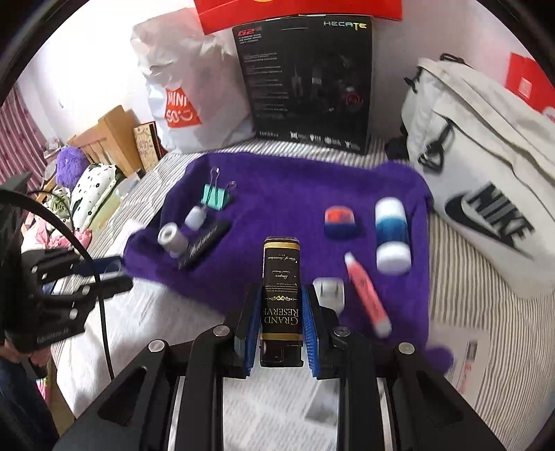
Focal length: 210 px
(1) What distance separates the point at (292,324) from the camera, in cm? No need to be exact.
Solution: ~11 cm
(2) How much distance separates the camera from the point at (207,264), in cm? No need to be exact.
Solution: ~24 cm
(3) Can you tell how far the point at (273,363) is from the camera, in cm? No need to be exact.
Solution: ~10 cm
(4) camera to the point at (428,116) distance pls
[cm] No need to be exact.
Solution: ~18 cm
(5) How far is the point at (377,219) from where the picture was taken, in cm? No need to be exact.
Solution: ~21 cm
(6) Relative to the camera, is the point at (283,345) nearer than the point at (463,219)?
Solution: yep
